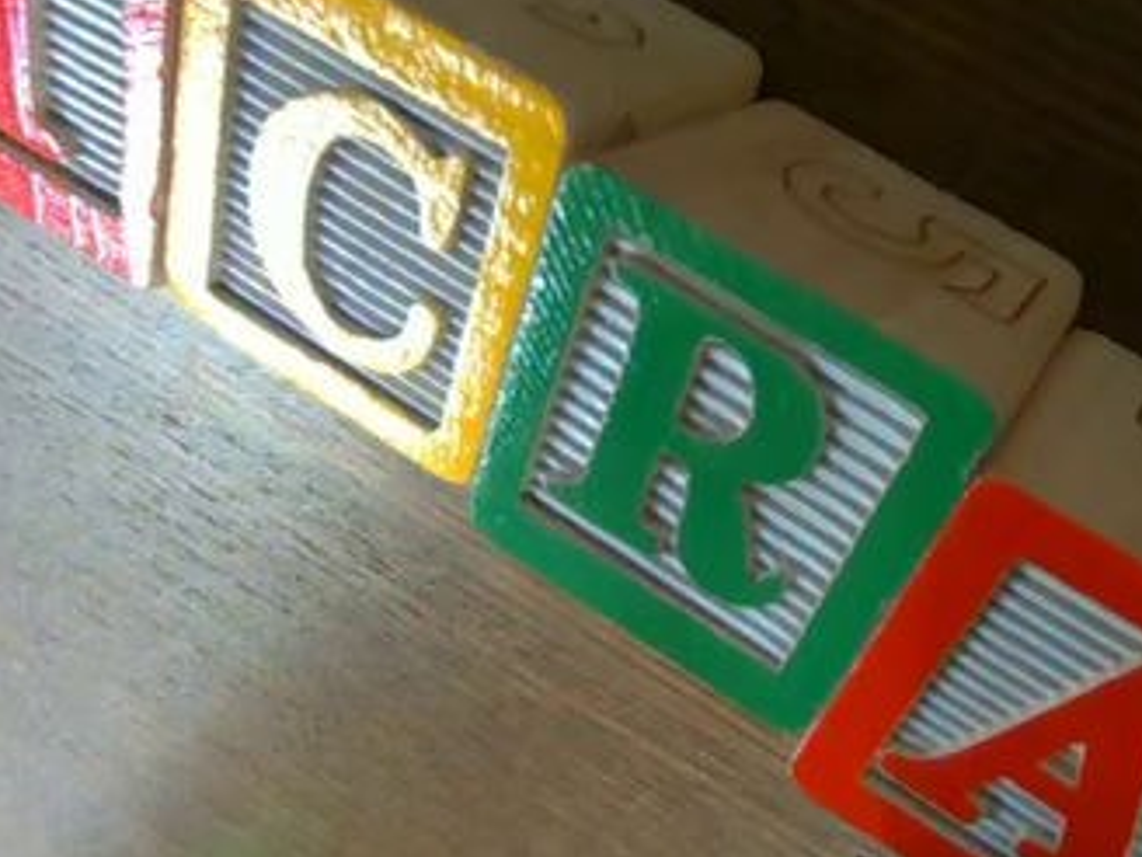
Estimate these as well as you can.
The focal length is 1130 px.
To fit around the cube seen at 795,325, the fingers should spread 1.2 inches.
